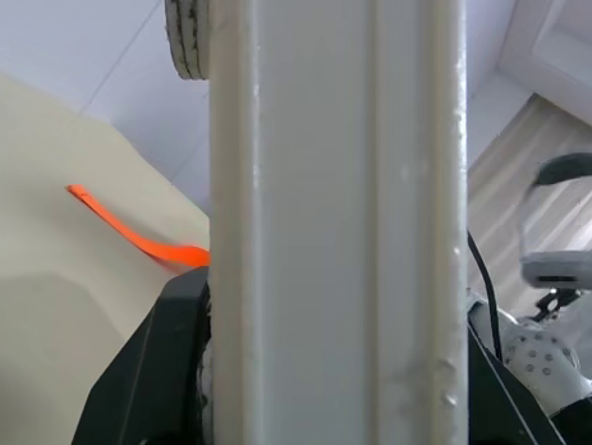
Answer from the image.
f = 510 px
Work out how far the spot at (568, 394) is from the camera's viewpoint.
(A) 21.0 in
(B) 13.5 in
B
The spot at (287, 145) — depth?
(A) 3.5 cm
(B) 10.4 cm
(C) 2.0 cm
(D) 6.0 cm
D
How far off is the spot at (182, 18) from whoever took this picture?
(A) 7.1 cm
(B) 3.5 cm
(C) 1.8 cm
A
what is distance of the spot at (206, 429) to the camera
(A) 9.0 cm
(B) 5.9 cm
B
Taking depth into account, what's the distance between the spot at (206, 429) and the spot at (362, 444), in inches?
0.7 in.
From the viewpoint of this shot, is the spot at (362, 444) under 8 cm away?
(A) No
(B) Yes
B
